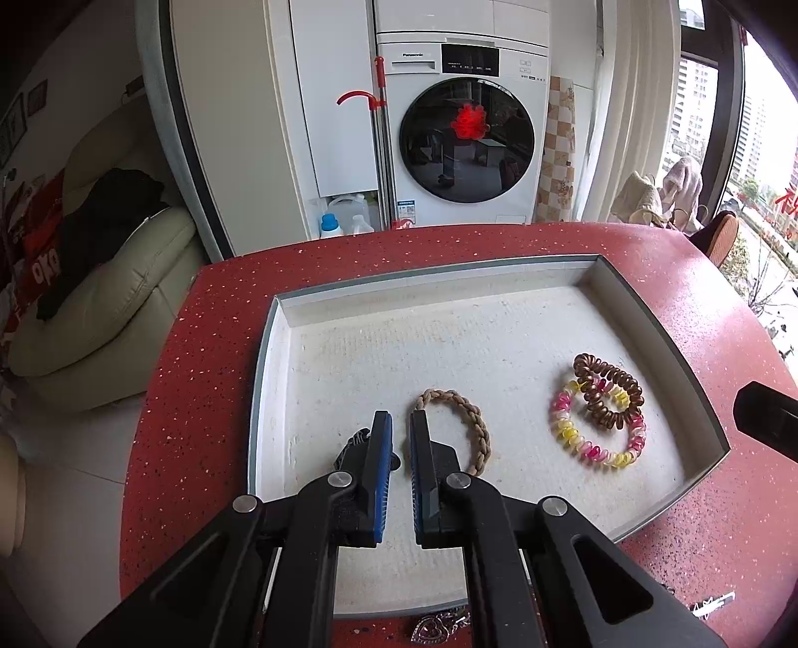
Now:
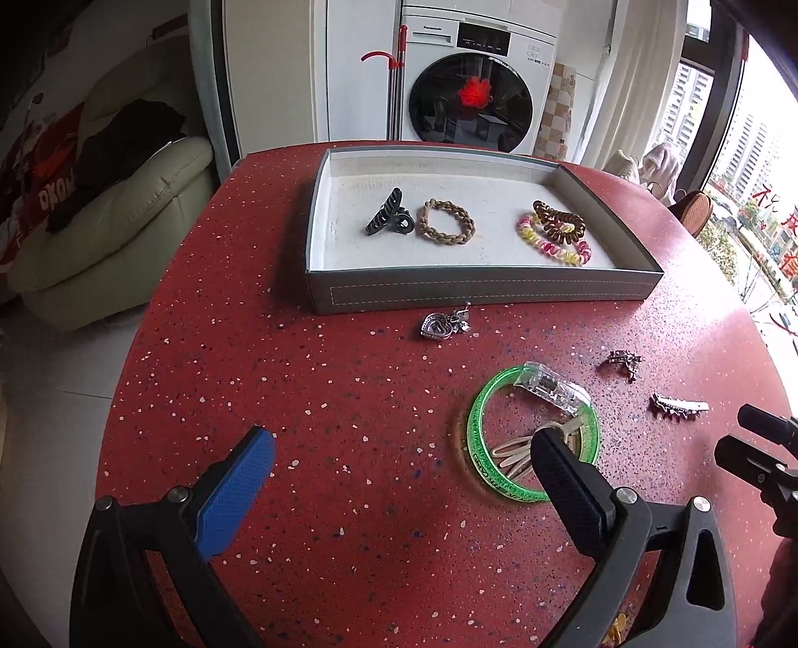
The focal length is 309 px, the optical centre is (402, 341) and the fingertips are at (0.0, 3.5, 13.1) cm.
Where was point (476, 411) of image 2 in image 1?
out of view
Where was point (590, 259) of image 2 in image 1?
[645, 446]
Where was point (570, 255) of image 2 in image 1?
[623, 456]
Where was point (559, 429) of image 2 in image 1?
out of view
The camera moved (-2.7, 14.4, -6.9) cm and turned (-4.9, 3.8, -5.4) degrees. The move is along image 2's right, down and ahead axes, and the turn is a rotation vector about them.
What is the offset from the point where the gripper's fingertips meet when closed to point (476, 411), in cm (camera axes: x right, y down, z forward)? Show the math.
Same point in image 1: out of view, so can't triangulate
Depth by eye ≈ 14.5 cm
Right of the camera ≈ 3.6 cm
Down from the camera ≈ 3.4 cm
From the fingertips = (right, down, depth) − fingertips = (3.6, 3.4, 14.5) − (0.0, 3.5, 13.1) = (3.6, -0.1, 1.4) cm
Between the fingers? maybe
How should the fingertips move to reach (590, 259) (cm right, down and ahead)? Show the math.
Same point in image 1: (645, 446)
Lens distortion: too large to triangulate
Depth by eye ≈ 24.2 cm
Right of the camera ≈ 17.5 cm
Down from the camera ≈ -7.6 cm
From the fingertips = (right, down, depth) − fingertips = (17.5, -7.6, 24.2) − (0.0, 3.5, 13.1) = (17.5, -11.1, 11.1) cm
Between the fingers? no
